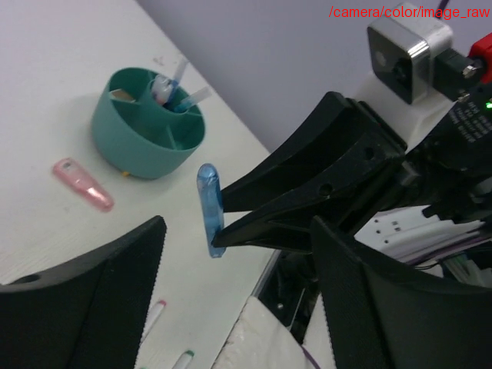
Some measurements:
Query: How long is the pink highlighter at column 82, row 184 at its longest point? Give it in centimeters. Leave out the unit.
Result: 8.7
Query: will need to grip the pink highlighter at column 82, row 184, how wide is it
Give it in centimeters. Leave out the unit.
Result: 2.9
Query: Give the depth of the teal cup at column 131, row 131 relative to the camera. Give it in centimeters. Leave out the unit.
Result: 36.6
